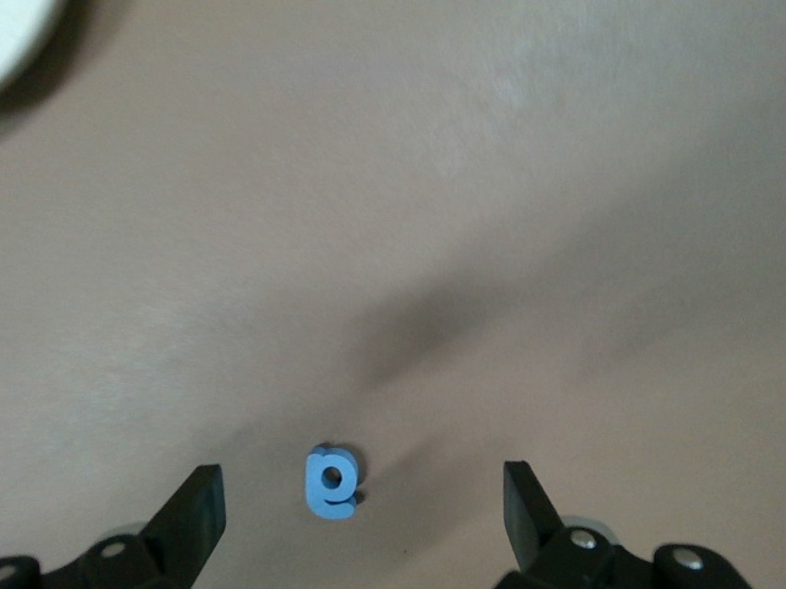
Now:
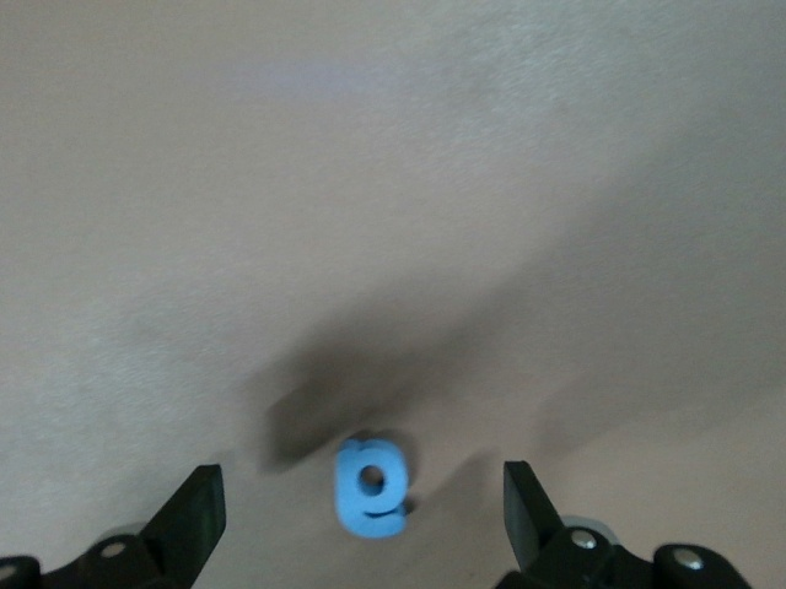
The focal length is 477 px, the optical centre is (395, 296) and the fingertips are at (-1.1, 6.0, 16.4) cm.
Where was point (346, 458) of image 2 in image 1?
[315, 460]
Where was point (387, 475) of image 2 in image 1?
[344, 474]
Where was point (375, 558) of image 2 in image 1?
[331, 534]
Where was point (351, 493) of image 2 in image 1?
[316, 485]
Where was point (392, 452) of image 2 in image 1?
[348, 458]
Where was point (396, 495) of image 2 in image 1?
[349, 489]
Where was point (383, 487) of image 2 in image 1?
[340, 483]
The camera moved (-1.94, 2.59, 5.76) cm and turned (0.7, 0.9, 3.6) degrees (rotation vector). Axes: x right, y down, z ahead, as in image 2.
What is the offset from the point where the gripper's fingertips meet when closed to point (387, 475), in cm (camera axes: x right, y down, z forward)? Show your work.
In image 1: (344, 474)
Lens distortion: small
With the camera's turn undone = (344, 474) rotated by (-0.7, -0.9, -3.6) degrees = (348, 484)
Parallax in x = 348 − 387 = -39 px
Pixels from centre = 348 − 395 = -47 px
Depth = (focal length × move right − pixels from centre × move ahead) ÷ parallax = (477 × (-1.94) − (-47) × 5.76) ÷ (-39) = (-925.38 − (-270.72)) ÷ (-39) = -654.66 ÷ (-39) = 16.8 cm
Right of the camera = (x − centre x) × depth ÷ focal length = (387 − 395) × 16.8 ÷ 477 = -0.3 cm
Down from the camera = (y − centre y) × depth ÷ focal length = (475 − 296) × 16.8 ÷ 477 = 6.3 cm
From the fingertips = (right, down, depth) − fingertips = (-0.3, 6.3, 16.8) − (-1.1, 6.0, 16.4) = (0.8, 0.3, 0.4) cm
Between the fingers? yes
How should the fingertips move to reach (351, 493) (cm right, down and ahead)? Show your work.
In image 1: (316, 485)
Lens distortion: small
With the camera's turn undone = (316, 485) rotated by (-0.7, -0.9, -3.6) degrees = (320, 497)
Parallax in x = 320 − 351 = -31 px
Pixels from centre = 320 − 395 = -75 px
Depth = (focal length × move right − pixels from centre × move ahead) ÷ parallax = (477 × (-1.94) − (-75) × 5.76) ÷ (-31) = (-925.38 − (-432)) ÷ (-31) = -493.38 ÷ (-31) = 15.9 cm
Right of the camera = (x − centre x) × depth ÷ focal length = (351 − 395) × 15.9 ÷ 477 = -1.5 cm
Down from the camera = (y − centre y) × depth ÷ focal length = (493 − 296) × 15.9 ÷ 477 = 6.6 cm
From the fingertips = (right, down, depth) − fingertips = (-1.5, 6.6, 15.9) − (-1.1, 6.0, 16.4) = (-0.4, 0.6, -0.5) cm
Between the fingers? yes
